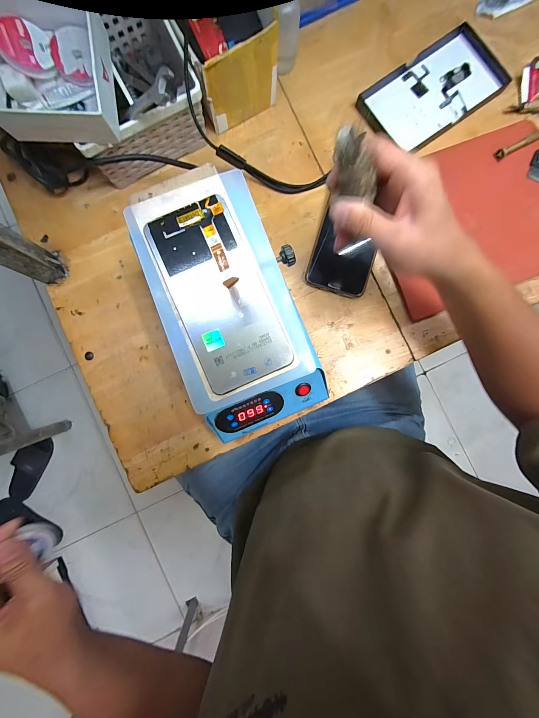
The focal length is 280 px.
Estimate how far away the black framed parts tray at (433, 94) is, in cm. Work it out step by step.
Endpoints: (372, 130), (489, 49)
Real size: about 19.3 cm
Size in pixels = sqrt((489 - 372)^2 + (130 - 49)^2) = 142 px
Distance from the camera = focal length * real size / size in pixels = 280 * 19.3 / 142 = 38.1 cm
